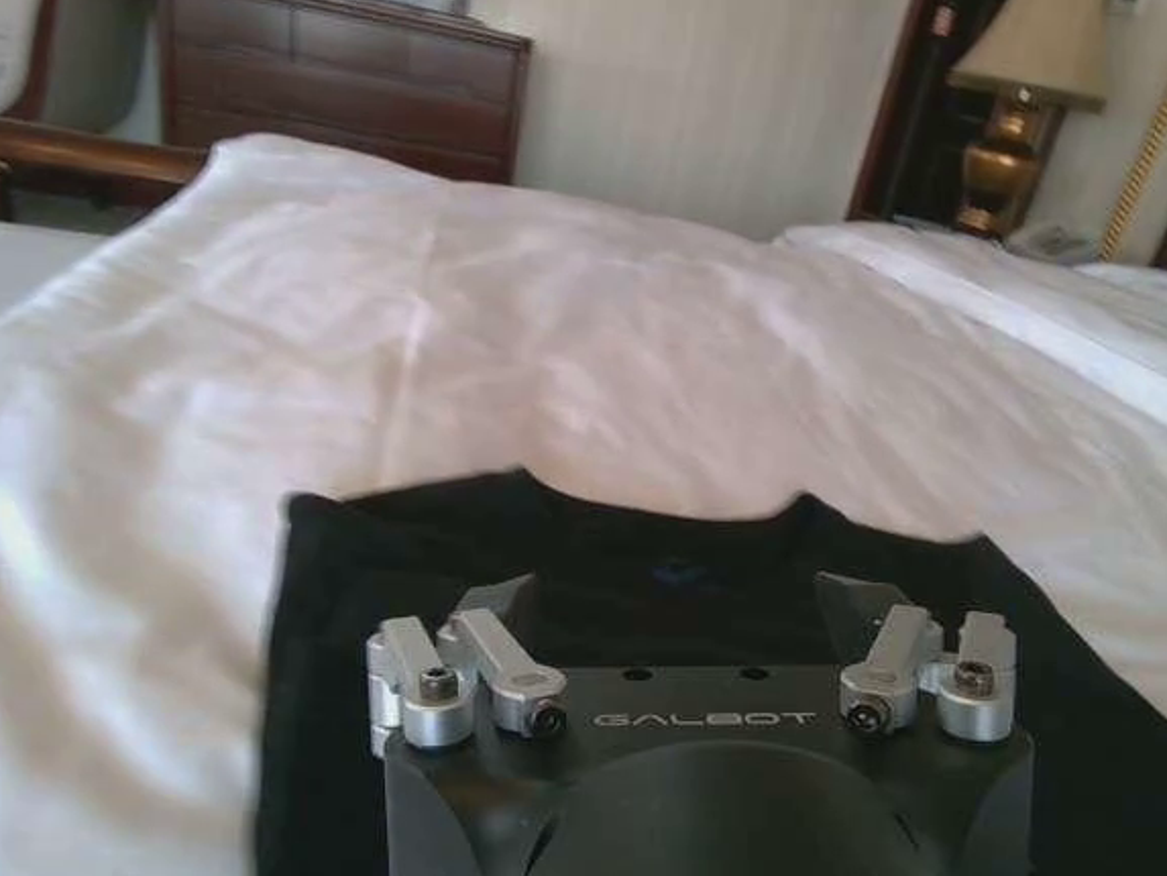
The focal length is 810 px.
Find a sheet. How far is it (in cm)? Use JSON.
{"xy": [337, 322], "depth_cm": 64.2}
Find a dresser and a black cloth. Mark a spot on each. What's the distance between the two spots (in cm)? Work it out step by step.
Dresser: at (418, 88), depth ≈ 269.1 cm
Black cloth: at (1143, 809), depth ≈ 33.9 cm
Offset across the image ≈ 158.7 cm
Depth offset = 269.1 − 33.9 = 235.2 cm
Distance = √(offset across the image² + depth offset²) = √(158.7² + 235.2²) = 283.7 cm
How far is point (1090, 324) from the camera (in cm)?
101.9
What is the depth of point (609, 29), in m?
3.176
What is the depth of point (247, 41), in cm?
253.5
